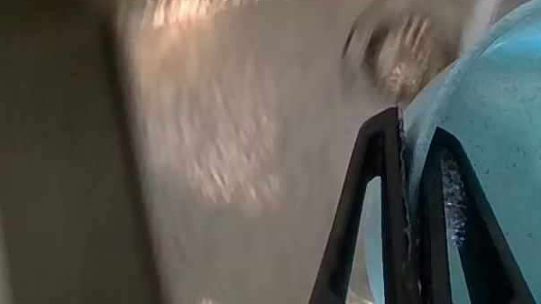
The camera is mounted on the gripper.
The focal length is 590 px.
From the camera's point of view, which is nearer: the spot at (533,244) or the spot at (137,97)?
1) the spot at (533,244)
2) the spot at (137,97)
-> 1) the spot at (533,244)
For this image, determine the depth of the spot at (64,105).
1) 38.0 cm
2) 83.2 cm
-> 1) 38.0 cm
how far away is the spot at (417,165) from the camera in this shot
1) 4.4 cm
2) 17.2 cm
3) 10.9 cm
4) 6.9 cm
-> 3) 10.9 cm
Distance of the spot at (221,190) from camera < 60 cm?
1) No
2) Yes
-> 2) Yes
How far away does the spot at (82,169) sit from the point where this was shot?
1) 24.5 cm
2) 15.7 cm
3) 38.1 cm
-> 3) 38.1 cm
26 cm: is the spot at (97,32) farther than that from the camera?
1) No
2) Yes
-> 2) Yes
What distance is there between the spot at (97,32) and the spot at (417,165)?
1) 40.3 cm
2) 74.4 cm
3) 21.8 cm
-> 1) 40.3 cm
